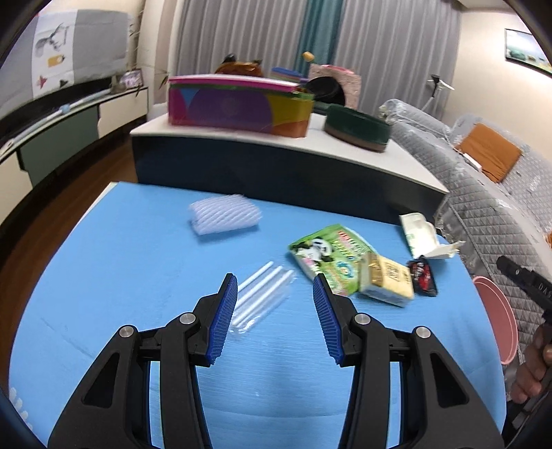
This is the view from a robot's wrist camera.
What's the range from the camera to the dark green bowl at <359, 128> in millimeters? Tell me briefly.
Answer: Approximately 333 mm.
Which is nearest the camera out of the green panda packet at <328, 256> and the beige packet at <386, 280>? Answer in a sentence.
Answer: The beige packet is closer to the camera.
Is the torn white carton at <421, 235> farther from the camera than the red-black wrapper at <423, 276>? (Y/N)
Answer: Y
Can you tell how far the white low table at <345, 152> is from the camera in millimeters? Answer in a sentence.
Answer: The depth is 312 mm.
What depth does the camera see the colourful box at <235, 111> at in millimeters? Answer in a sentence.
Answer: The camera is 286 mm from the colourful box at <235, 111>.
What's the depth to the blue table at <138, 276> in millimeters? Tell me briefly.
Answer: Roughly 197 mm from the viewpoint.
